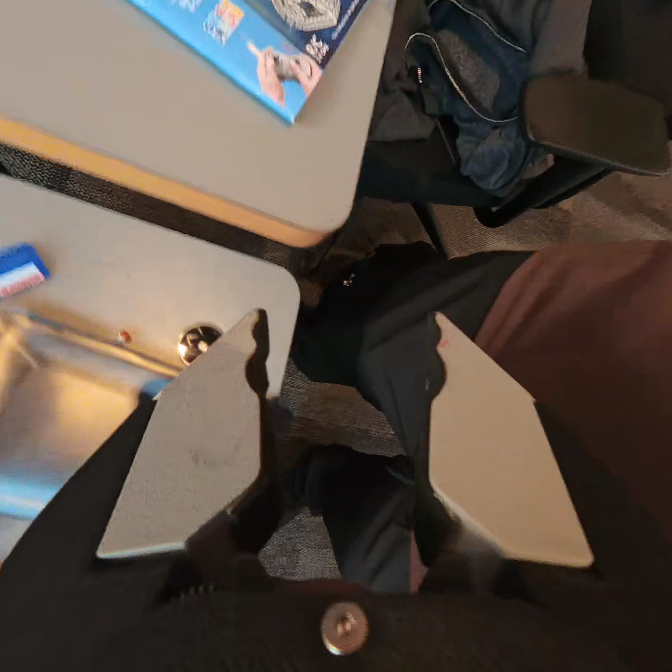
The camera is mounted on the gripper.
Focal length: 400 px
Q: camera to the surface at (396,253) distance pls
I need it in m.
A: The camera sees the surface at (396,253) at a depth of 0.799m.
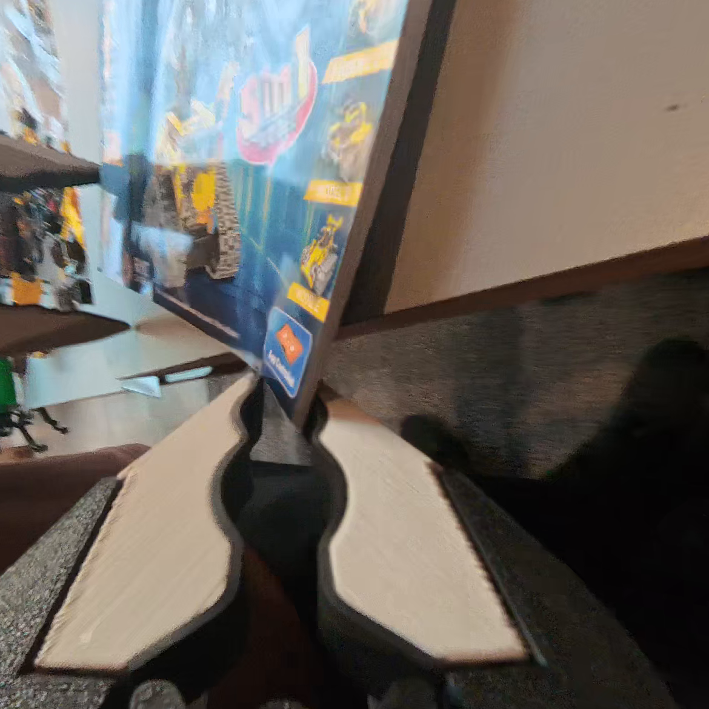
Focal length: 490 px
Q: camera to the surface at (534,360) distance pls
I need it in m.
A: The camera sees the surface at (534,360) at a depth of 0.907m.
